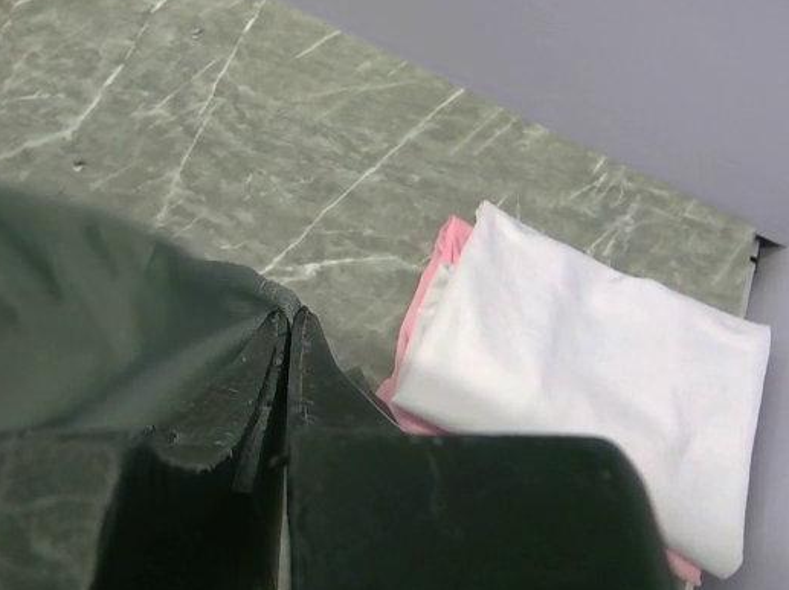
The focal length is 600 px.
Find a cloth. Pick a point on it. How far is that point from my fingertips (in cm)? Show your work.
Where the fingertips would meet: at (292, 326), depth ~ 14.9 cm
Cloth: at (544, 342), depth ~ 47.5 cm
Ahead = object depth - fingertip depth = 47.5 - 14.9 = 32.6 cm
Right of the fingertips ~ 18.8 cm
Down from the fingertips ~ 5.3 cm
Distance = sqrt(ahead**2 + right**2 + down**2) = sqrt(32.6**2 + 18.8**2 + 5.3**2) = 38.0 cm
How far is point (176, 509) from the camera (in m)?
0.044
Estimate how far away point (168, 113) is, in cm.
58.7
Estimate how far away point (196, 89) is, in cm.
60.4
